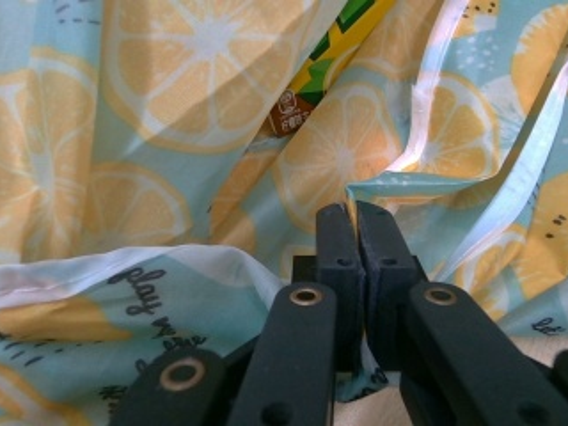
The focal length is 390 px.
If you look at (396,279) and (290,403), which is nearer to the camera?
(290,403)

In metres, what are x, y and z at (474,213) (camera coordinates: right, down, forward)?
(0.067, 0.000, 0.130)

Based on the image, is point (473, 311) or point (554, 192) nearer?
point (473, 311)

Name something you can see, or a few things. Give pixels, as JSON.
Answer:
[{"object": "cloth", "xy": [203, 134]}]

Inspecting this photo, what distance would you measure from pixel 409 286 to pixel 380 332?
0.039ft

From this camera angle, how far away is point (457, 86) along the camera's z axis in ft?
0.509

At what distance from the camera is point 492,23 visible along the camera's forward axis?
0.158 m

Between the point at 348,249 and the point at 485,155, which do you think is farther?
the point at 485,155

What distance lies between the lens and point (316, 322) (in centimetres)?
6.4

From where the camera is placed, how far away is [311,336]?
61mm

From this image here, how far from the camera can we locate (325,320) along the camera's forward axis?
0.212ft

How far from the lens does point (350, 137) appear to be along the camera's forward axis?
0.145 metres

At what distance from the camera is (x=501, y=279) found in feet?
0.431

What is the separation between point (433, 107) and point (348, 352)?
11.0 cm

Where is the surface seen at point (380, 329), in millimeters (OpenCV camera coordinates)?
(20, 24, 80)

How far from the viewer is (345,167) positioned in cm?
14.1

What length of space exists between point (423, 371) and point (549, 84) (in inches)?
5.76

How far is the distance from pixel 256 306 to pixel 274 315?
0.045m
